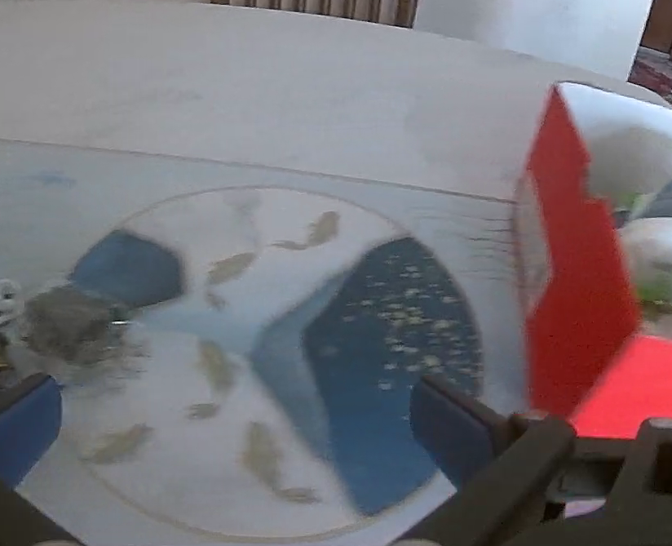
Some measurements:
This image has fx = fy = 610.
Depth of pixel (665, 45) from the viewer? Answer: Estimated at 108.5 inches.
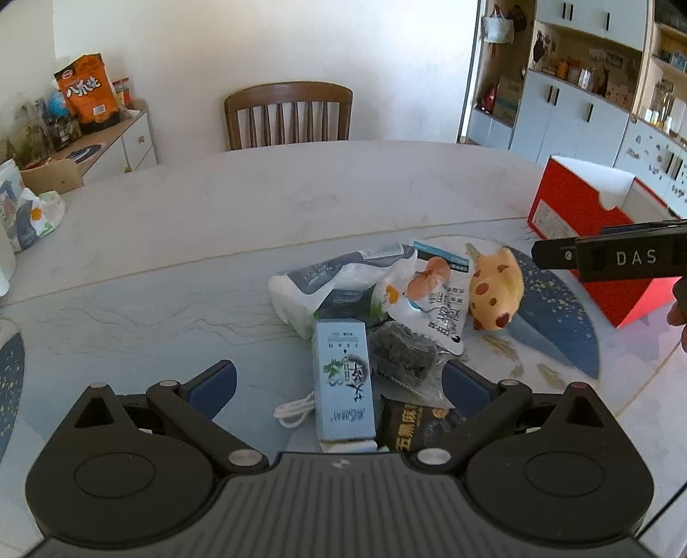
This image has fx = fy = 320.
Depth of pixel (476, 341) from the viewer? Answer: Estimated at 10.0 inches.
